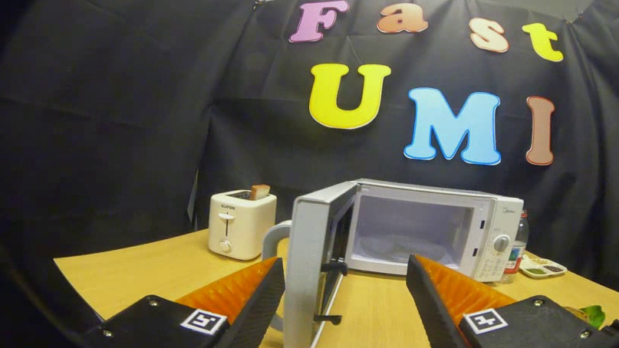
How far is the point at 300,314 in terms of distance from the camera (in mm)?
182

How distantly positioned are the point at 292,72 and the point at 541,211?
118.9cm

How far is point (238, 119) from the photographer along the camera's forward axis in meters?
1.028

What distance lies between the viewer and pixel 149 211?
0.833 m

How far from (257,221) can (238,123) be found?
592 millimetres

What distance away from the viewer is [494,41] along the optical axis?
705mm

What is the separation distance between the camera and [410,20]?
2.788 ft

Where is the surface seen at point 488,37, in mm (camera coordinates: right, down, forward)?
(740, -674, 716)

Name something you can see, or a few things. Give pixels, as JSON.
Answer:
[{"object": "microwave", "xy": [419, 225]}]

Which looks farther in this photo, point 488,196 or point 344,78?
point 344,78

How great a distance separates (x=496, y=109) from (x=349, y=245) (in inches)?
29.49

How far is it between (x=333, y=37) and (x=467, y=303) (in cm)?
115.7

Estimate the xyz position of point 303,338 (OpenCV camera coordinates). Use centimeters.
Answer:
(-1.3, 17.3, 18.4)

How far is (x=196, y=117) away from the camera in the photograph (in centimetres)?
99.6

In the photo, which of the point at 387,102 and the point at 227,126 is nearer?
the point at 387,102

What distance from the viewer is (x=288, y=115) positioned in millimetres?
957

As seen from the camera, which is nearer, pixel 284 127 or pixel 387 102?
pixel 387 102

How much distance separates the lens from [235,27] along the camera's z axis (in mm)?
1041
